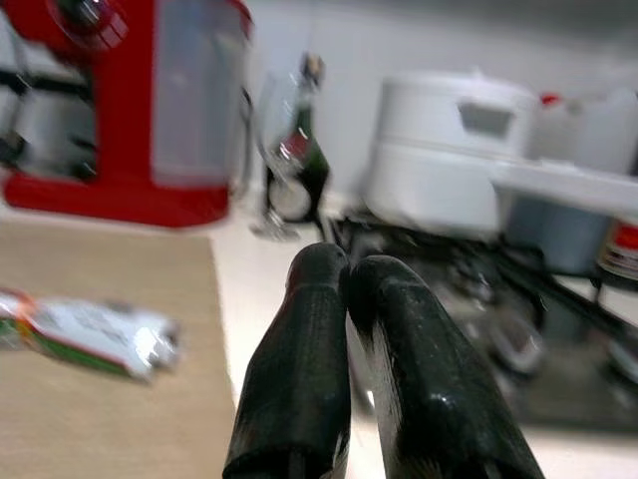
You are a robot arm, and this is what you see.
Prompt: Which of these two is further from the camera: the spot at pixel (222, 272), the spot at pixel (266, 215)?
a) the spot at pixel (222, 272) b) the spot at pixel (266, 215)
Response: b) the spot at pixel (266, 215)

